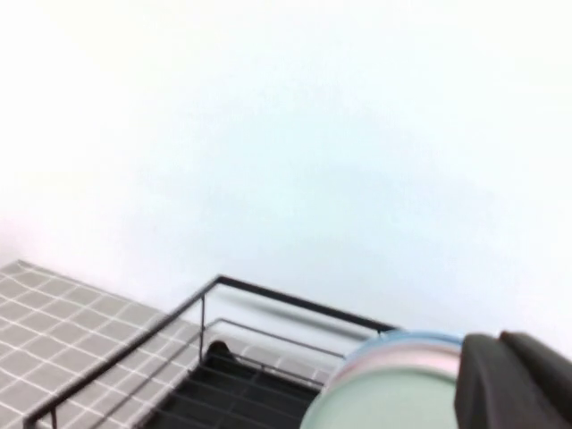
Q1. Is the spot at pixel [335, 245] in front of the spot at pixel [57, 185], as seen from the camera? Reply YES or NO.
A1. YES.

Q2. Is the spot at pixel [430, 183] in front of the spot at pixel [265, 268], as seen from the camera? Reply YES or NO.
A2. YES.

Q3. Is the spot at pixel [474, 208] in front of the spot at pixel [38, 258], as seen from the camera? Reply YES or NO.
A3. YES.

